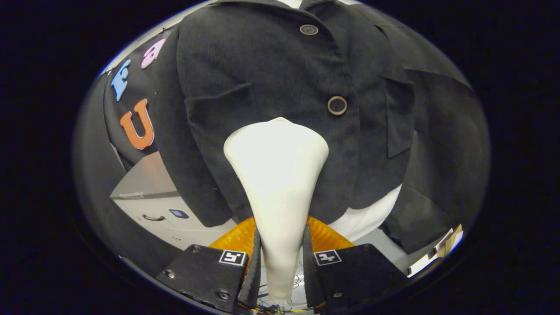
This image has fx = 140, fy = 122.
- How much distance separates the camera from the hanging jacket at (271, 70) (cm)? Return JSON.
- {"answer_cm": 11.0}
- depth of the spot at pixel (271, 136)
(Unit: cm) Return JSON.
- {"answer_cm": 13.2}
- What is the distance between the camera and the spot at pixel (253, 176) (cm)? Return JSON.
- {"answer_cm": 12.2}
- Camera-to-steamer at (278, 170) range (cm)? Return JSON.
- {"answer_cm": 12.2}
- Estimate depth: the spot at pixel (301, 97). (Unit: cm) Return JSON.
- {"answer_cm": 12.6}
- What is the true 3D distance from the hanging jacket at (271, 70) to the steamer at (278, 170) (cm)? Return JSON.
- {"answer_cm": 11.1}
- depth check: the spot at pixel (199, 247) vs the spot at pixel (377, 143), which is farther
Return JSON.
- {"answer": "spot at pixel (377, 143)"}
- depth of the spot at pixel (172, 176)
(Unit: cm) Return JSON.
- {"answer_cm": 13.0}
